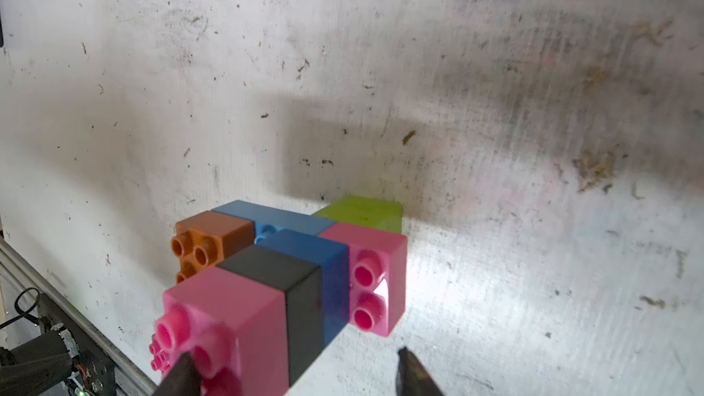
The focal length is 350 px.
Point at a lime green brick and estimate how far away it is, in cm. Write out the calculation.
Position in the image: (355, 210)
Opposite edges: (330, 204), (401, 218)
Size in pixels = √((401 - 330)² + (218 - 204)²) = 72 px
Actual size ≈ 3.6 cm
Depth = focal length × actual size / size in pixels = 350 × 3.6 / 72 = 17.5 cm
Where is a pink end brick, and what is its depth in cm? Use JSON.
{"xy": [376, 255], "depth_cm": 13.2}
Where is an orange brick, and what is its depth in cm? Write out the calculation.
Position in the image: (210, 236)
Opposite edges: (175, 254), (244, 219)
Size in pixels = √((244 - 175)² + (254 - 219)²) = 77 px
Actual size ≈ 3.6 cm
Depth = focal length × actual size / size in pixels = 350 × 3.6 / 77 = 16.4 cm
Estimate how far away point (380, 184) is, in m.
0.179
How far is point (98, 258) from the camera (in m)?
0.371
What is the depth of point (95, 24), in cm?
29.4
